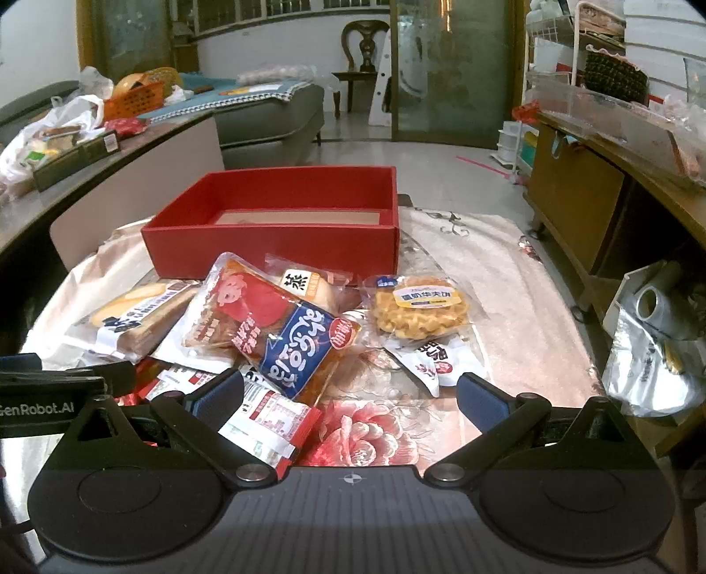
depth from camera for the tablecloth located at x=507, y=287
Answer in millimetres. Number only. 331
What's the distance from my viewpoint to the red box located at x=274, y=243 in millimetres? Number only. 308
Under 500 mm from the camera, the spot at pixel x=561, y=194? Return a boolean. false
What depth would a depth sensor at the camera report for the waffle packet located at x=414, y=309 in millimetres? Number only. 262
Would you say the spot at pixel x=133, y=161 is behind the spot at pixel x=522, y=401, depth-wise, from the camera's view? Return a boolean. true
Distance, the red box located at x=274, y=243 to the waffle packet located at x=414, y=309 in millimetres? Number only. 147
